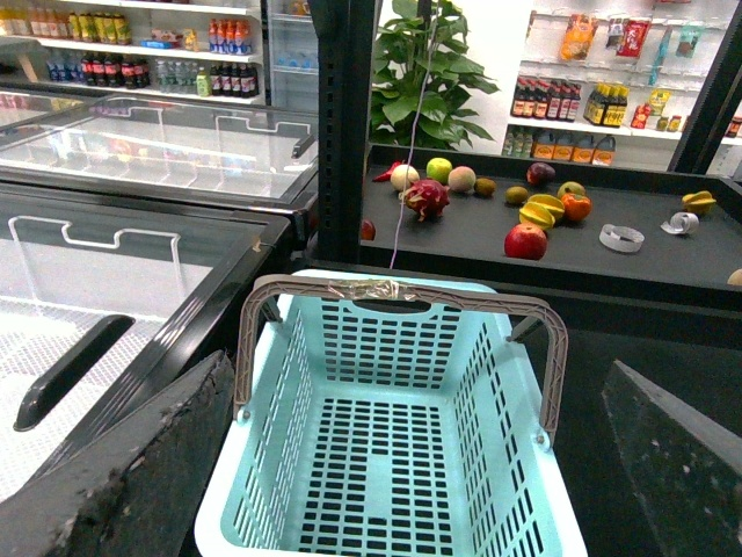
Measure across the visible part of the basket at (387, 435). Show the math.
True size ≈ 29.0 cm
Opposite edges: (235, 413), (557, 413)
Size in the image = 557 - 235 = 322 px
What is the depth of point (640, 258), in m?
1.221
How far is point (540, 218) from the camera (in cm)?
128.0
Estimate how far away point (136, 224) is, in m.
0.873
